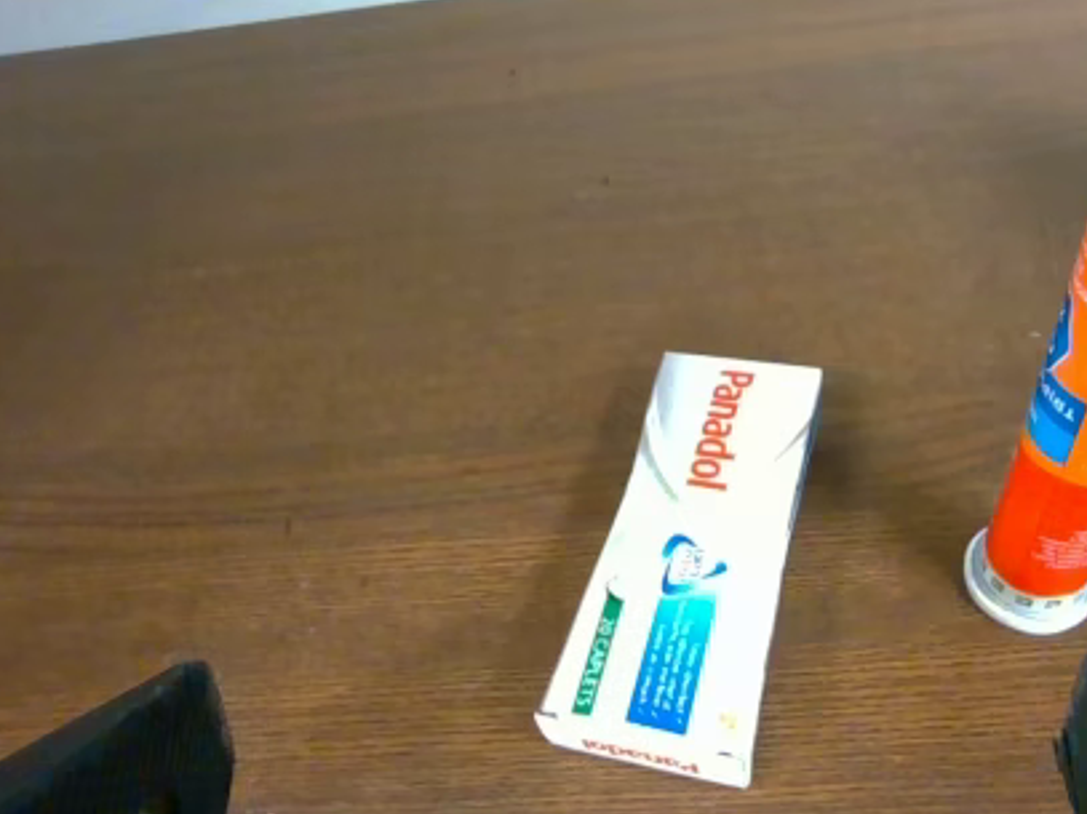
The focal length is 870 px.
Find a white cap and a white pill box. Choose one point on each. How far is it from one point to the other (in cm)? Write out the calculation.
White cap: at (1040, 615), depth ~ 22.7 cm
White pill box: at (655, 692), depth ~ 20.3 cm
Gap across the image ~ 10.2 cm
Depth gap = 22.7 - 20.3 = 2.4 cm
Straight-line distance = sqrt(gap across the image**2 + depth gap**2) = sqrt(10.2**2 + 2.4**2) = 10.5 cm
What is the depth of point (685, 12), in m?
0.51
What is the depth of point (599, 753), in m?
0.21
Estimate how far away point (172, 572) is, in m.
0.28
